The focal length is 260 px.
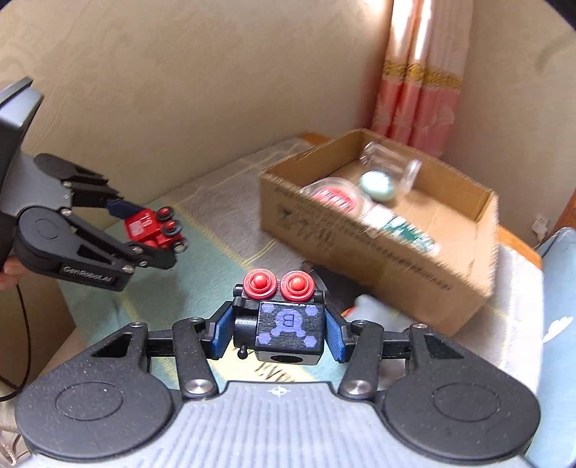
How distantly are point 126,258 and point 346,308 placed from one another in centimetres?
19.2

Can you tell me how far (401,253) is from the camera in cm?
21.0

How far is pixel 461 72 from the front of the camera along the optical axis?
2.262 feet

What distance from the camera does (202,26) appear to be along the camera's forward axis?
26.2cm

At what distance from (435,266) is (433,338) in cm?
14.0

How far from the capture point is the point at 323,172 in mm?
379

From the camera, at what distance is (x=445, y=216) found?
1.161ft

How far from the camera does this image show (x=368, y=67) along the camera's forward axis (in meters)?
0.60

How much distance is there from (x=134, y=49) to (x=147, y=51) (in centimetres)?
1.8

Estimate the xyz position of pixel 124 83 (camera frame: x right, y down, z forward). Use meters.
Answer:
(-0.187, -0.198, 0.240)

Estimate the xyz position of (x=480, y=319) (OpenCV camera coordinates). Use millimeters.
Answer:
(237, 85, 240)

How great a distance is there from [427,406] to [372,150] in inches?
16.02

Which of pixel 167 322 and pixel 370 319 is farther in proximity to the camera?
pixel 167 322

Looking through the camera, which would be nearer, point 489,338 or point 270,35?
point 489,338

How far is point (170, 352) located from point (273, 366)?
0.14m

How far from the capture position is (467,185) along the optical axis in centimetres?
33.7

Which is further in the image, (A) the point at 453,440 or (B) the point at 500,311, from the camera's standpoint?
(B) the point at 500,311

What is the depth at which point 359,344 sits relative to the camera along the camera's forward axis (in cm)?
7.7

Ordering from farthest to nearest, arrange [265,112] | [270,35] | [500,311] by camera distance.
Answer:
1. [265,112]
2. [270,35]
3. [500,311]

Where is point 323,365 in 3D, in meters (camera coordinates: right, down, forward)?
(0.038, 0.102, 0.212)

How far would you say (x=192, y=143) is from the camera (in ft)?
1.23

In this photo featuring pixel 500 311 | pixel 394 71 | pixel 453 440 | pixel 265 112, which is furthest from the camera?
pixel 394 71

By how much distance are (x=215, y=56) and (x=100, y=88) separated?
0.17 m
